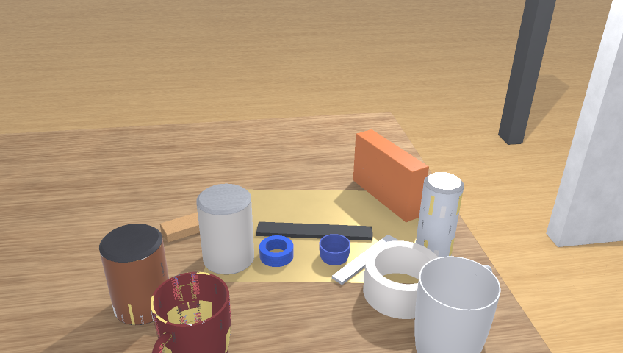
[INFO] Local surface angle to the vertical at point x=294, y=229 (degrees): 90°
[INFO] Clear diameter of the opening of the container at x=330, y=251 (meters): 0.041 meters
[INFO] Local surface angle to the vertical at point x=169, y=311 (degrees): 4°
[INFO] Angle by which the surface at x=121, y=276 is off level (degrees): 90°
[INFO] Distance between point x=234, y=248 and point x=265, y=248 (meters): 0.060 meters
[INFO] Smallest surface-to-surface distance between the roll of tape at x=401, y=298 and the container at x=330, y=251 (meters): 0.041 meters
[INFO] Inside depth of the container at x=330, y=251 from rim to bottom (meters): 0.022 meters
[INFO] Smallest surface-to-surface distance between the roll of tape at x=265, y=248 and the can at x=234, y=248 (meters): 0.008 meters
